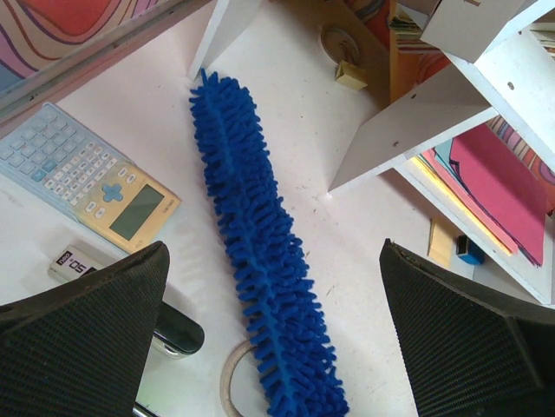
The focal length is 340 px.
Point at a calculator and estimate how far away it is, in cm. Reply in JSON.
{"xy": [50, 155], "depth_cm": 32.1}
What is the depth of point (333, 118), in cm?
53.9
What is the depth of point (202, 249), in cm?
37.9
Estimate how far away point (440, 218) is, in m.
0.587
